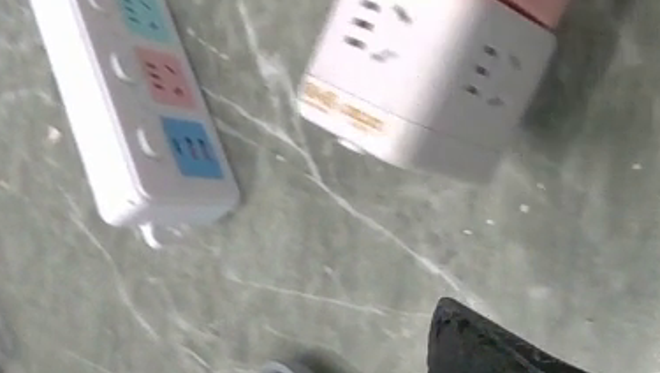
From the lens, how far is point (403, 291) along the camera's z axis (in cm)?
34.9

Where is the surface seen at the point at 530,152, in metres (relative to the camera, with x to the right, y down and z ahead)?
(0.079, -0.013, 0.320)

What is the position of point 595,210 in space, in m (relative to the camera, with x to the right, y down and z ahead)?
(0.100, 0.010, 0.305)

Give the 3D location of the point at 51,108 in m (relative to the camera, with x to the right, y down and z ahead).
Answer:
(-0.186, -0.053, 0.492)

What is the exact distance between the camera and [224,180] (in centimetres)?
39.2

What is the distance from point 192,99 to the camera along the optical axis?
0.405m

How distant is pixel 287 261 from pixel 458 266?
0.091 m

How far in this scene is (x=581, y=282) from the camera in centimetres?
30.7

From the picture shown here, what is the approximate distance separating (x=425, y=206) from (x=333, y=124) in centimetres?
10.5

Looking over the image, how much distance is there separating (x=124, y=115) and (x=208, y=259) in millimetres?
102

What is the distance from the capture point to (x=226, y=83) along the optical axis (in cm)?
40.9

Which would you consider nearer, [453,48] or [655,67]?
[453,48]

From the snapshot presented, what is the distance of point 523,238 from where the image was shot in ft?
1.049

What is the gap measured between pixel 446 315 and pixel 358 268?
221 mm

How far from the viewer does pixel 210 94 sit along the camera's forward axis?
415 millimetres

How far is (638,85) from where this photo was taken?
0.978 ft

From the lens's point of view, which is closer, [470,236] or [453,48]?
[453,48]

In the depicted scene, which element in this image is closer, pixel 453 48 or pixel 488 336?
pixel 488 336

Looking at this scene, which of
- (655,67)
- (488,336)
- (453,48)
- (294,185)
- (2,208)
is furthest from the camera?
(2,208)

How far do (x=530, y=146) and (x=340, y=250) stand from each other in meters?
0.101

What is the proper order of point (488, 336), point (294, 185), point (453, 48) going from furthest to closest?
point (294, 185) → point (453, 48) → point (488, 336)

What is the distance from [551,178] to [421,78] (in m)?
0.105

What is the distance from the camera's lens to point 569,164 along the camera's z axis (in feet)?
1.020
